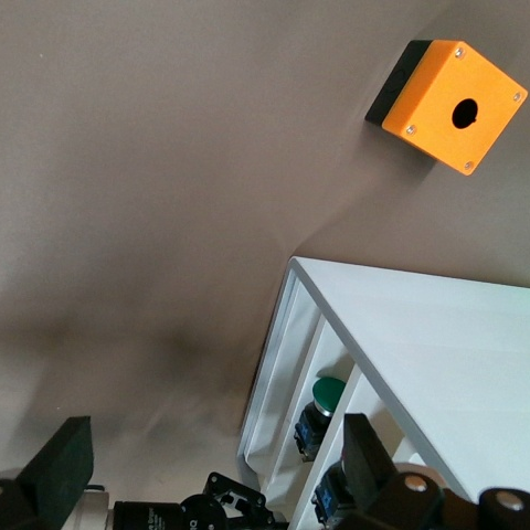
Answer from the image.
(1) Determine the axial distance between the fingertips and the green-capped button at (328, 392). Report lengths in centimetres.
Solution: That'd be 19.8cm.
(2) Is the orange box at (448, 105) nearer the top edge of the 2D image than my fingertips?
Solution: Yes.
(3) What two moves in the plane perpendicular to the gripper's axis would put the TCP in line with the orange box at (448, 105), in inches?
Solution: Go 6.3in to the right and 6.3in up.
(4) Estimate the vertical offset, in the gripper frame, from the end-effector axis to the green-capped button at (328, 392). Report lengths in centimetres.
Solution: The gripper should go 7.3cm down.
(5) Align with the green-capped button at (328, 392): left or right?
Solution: I'd say right.
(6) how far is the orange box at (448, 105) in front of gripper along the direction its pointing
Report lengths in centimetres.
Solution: Something like 16.2cm.
